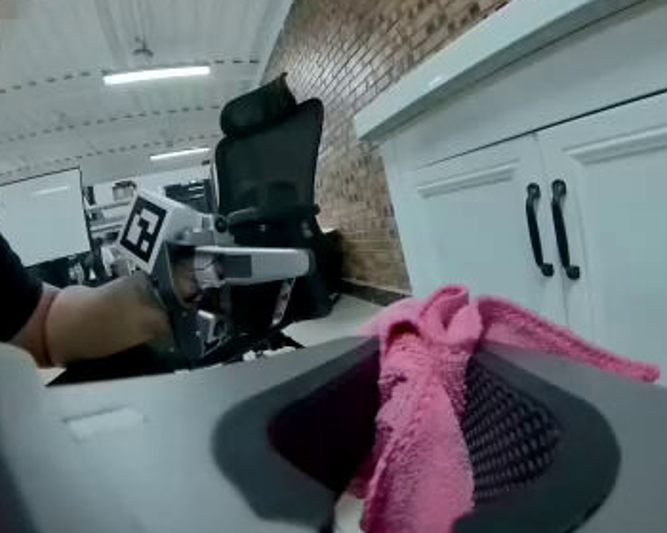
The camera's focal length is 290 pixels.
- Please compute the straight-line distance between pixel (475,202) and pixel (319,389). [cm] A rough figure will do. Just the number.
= 39
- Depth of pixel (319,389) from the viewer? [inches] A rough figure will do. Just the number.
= 3
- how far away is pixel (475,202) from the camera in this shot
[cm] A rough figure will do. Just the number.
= 39
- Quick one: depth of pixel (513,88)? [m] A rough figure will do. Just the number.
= 0.26
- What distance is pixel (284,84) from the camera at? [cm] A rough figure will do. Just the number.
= 91
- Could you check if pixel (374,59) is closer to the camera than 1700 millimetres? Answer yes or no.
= Yes.
